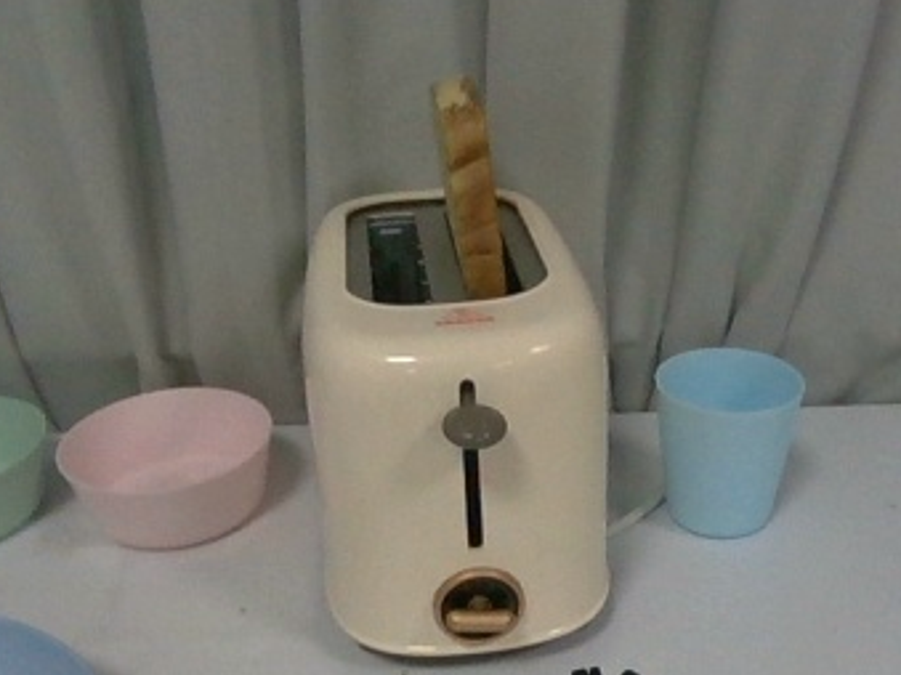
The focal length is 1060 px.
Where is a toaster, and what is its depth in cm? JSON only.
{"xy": [455, 402], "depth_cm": 41.3}
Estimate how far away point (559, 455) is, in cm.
43.7
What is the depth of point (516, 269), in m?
0.477
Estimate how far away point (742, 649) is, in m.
0.489
